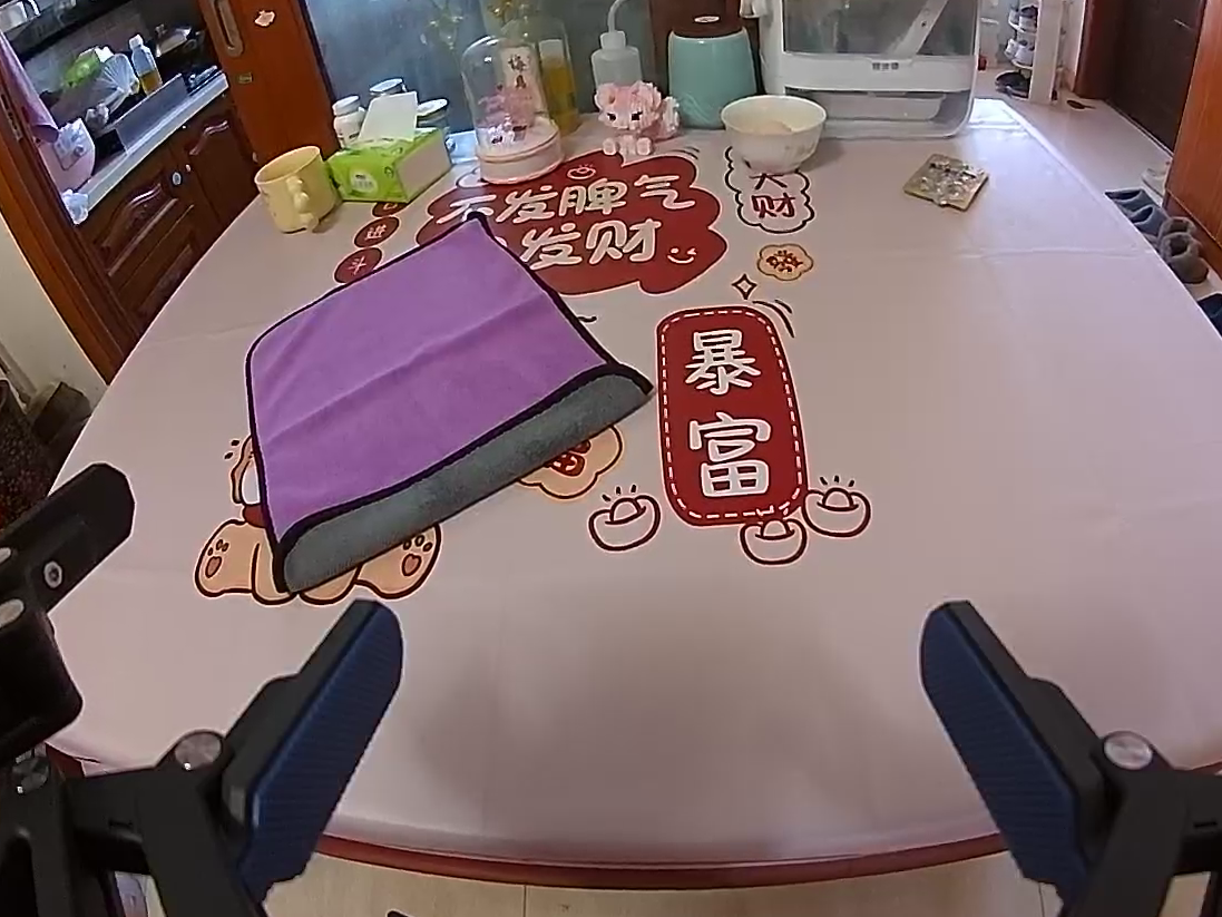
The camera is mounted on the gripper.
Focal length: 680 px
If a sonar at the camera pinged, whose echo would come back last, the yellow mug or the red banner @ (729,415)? the yellow mug
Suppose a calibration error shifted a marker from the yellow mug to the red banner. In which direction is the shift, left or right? right
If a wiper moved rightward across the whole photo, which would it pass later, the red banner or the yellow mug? the red banner
